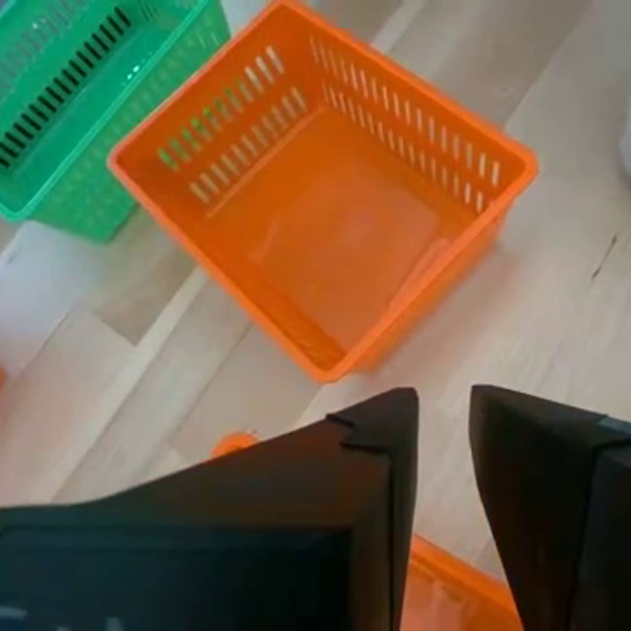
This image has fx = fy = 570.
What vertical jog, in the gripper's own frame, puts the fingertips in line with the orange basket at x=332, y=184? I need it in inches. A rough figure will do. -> up: 1 in
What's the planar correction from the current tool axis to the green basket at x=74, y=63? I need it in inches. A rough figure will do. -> left: 8 in, up: 3 in
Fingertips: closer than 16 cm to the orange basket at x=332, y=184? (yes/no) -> no
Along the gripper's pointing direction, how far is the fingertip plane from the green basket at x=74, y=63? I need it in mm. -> 269 mm
